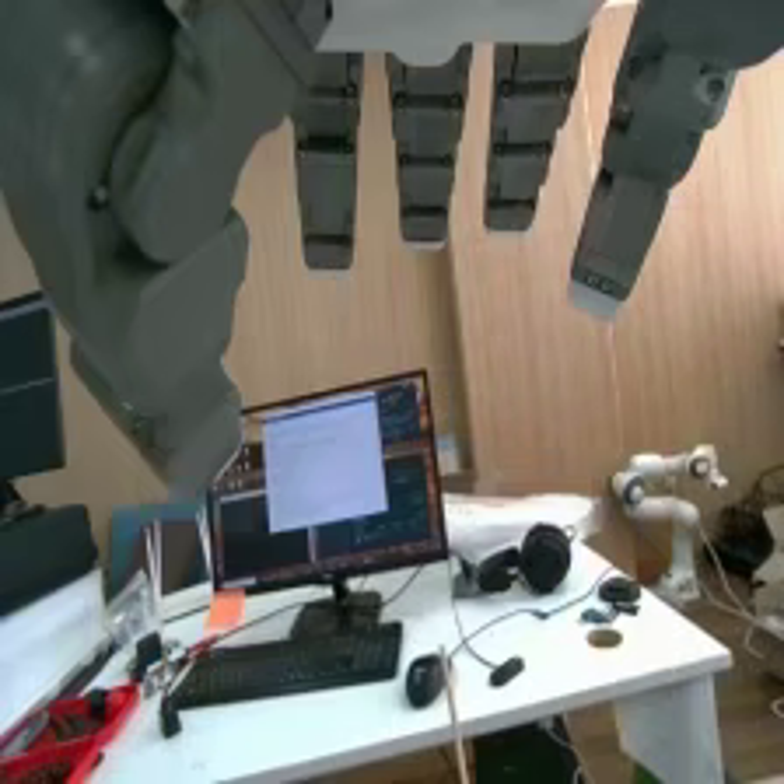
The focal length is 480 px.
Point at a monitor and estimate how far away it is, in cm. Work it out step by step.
Location: (337, 484)
Edge pixels: (207, 517), (440, 491)
Size in pixels = sqrt((440 - 207)^2 + (517 - 491)^2) = 234 px
Physical size ≈ 54.2 cm
Depth = focal length * physical size / size in pixels = 480 * 54.2 / 234 = 111.2 cm
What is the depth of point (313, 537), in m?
1.080
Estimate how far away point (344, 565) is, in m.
1.064
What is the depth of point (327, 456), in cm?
109.5
